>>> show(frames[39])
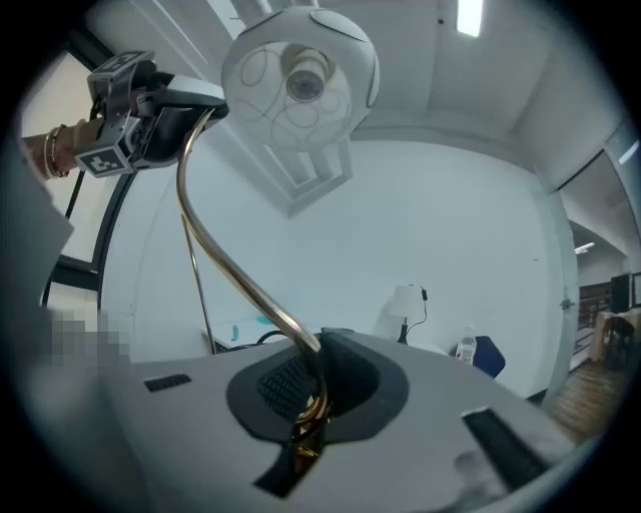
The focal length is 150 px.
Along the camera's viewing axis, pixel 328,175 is forty-eight inches out.
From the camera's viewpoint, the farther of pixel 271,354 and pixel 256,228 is pixel 256,228.
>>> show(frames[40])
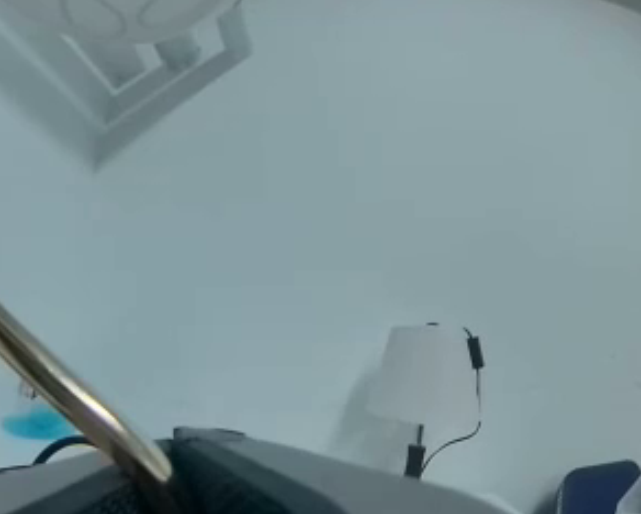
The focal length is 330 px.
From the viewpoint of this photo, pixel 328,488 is three inches away.
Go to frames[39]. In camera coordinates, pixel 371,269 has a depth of thirty-eight inches.
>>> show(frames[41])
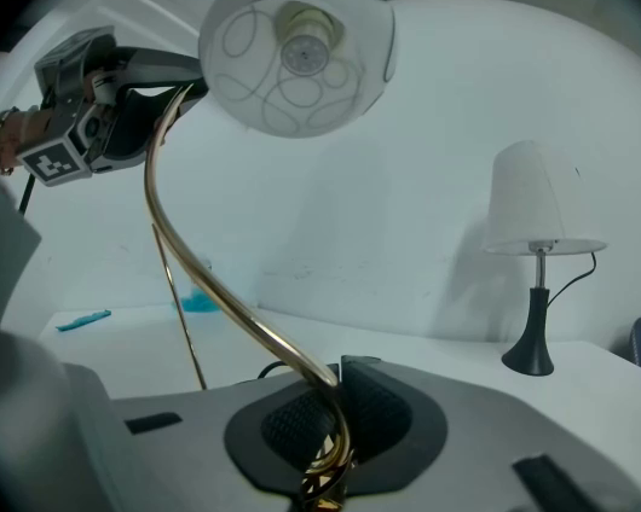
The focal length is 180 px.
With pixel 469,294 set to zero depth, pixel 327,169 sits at eight inches.
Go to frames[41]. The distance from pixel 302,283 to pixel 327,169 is thirteen inches.
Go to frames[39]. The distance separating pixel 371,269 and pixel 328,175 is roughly thirty-four inches.
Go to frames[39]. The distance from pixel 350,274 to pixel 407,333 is twenty-two inches.
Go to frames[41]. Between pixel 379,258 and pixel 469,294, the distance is nine inches.
